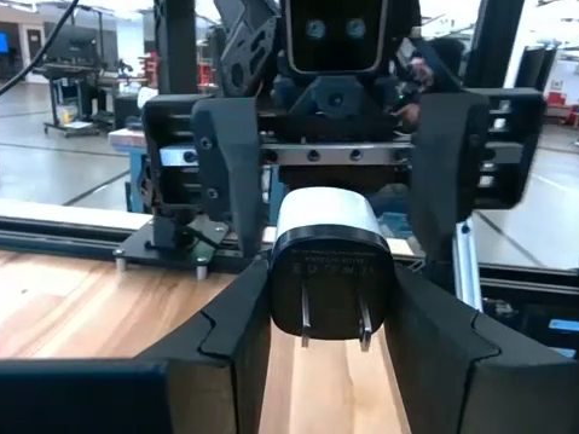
Seen from the camera, the adapter at (330, 271) lies at a depth of 9 cm.
Comparing the point at (468, 261) and the point at (480, 316), the smaller distance from the camera belongs to the point at (480, 316).
The point at (32, 181) appears at a camera distance of 317 cm.
In camera coordinates, the point at (343, 381) has a depth of 35 cm.
Relative to the camera, the point at (10, 33) sits at a depth of 435 cm.
The point at (93, 346) sits 37 cm from the camera.
A string stretched from the adapter at (330, 271) to the point at (343, 381) would measure 30 cm.
From the look of it, the point at (539, 230) is 306 cm from the camera.
